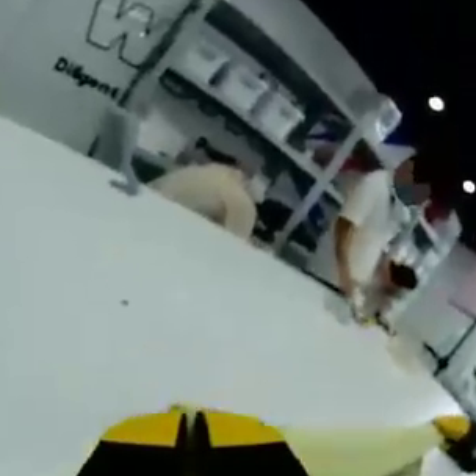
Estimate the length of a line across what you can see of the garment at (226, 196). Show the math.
Physical size ≈ 42.3 cm
Edge pixels: (176, 169), (256, 212)
Apparent size = √((256 - 176)² + (212 - 169)²) = 91 px
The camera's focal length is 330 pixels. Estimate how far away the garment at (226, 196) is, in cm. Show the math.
Distance from the camera = focal length · physical size / apparent size = 330 · 42.3 / 91 = 153.4 cm
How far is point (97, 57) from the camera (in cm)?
201.2
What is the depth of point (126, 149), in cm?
102.6
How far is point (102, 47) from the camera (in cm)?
198.3
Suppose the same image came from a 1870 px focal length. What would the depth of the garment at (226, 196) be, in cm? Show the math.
Distance from the camera = focal length · physical size / apparent size = 1870 · 42.3 / 91 = 869.2 cm
